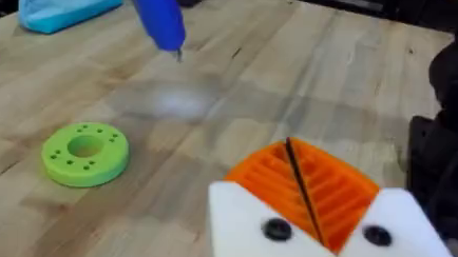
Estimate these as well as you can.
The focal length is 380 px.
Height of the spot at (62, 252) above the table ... 0mm
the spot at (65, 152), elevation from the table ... 20mm
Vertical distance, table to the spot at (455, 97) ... 122mm
